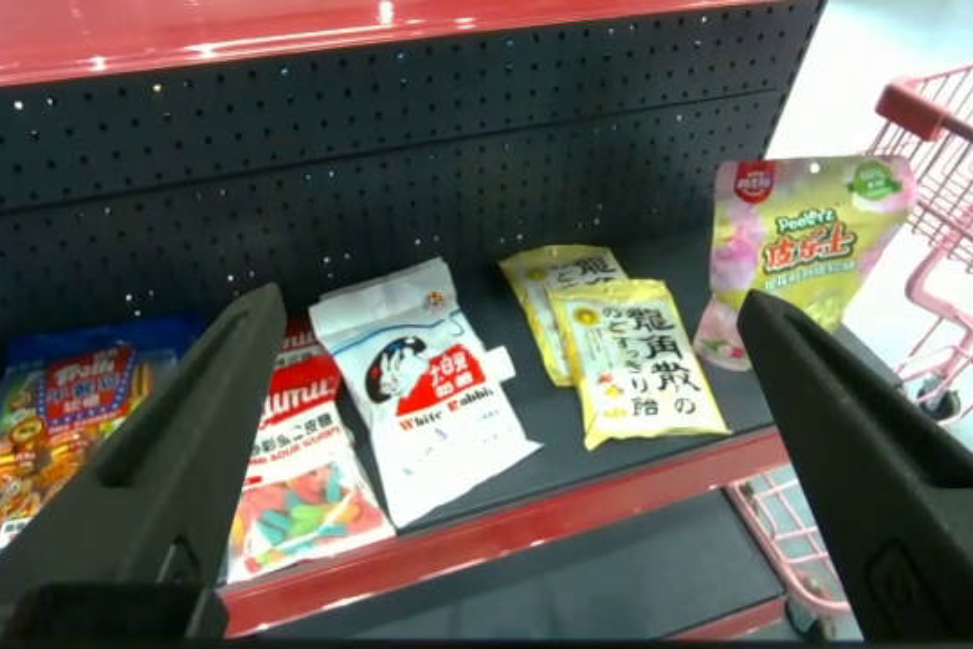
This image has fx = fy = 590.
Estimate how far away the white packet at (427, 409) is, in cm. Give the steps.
True size ≈ 21.5 cm
Edge pixels: (365, 286), (468, 489)
Size in pixels = √((468 - 365)² + (489 - 286)²) = 228 px
Depth = focal length × true size / size in pixels = 590 × 21.5 / 228 = 55.6 cm
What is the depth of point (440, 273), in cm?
58.5
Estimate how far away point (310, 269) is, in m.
0.620
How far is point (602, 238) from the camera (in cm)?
71.7
